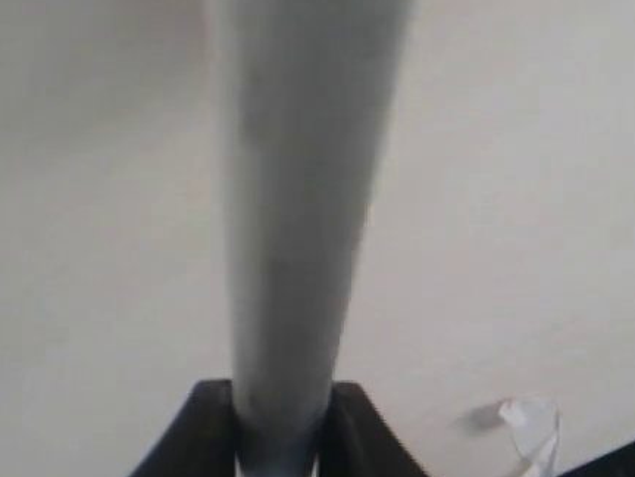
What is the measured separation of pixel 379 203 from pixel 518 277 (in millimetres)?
56

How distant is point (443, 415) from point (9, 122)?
192 mm

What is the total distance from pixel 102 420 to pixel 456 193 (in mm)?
164

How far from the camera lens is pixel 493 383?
0.898ft

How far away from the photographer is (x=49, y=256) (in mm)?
266

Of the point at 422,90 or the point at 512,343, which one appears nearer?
the point at 422,90

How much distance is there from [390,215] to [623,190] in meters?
0.077

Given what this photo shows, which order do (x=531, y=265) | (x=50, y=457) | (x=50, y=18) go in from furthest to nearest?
(x=50, y=457)
(x=531, y=265)
(x=50, y=18)

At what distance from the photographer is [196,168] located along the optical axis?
0.829 ft

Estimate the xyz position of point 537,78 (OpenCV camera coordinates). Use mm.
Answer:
(70, -51, 239)

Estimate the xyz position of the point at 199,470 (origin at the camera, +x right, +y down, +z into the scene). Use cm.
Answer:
(-1.4, 2.8, 8.6)

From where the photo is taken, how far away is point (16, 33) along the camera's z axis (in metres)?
0.239

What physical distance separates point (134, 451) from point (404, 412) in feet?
0.361

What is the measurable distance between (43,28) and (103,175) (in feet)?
0.172

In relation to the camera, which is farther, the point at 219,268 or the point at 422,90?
the point at 219,268

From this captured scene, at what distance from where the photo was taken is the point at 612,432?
0.279 metres

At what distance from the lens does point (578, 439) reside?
28.0 cm

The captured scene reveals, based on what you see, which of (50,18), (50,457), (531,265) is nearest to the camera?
(50,18)

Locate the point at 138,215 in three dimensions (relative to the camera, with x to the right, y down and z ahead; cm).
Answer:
(-6.5, -0.8, 25.9)

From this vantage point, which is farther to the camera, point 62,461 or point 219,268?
point 62,461

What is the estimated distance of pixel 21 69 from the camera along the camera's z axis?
24.3cm

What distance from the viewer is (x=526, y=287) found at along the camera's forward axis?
0.262 meters

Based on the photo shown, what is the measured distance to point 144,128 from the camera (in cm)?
24.8
